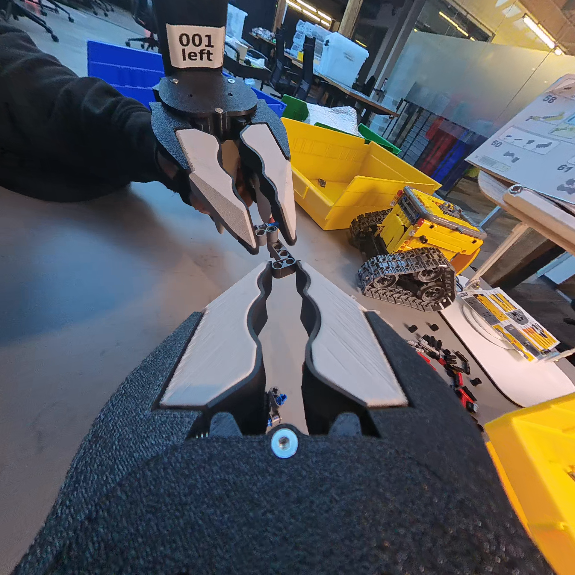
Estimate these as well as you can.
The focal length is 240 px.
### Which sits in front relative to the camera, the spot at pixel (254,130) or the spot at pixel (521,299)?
spot at pixel (254,130)

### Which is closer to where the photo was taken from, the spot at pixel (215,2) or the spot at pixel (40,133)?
spot at pixel (215,2)

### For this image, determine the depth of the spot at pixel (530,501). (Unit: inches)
6.5

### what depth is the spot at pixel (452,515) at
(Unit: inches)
1.7

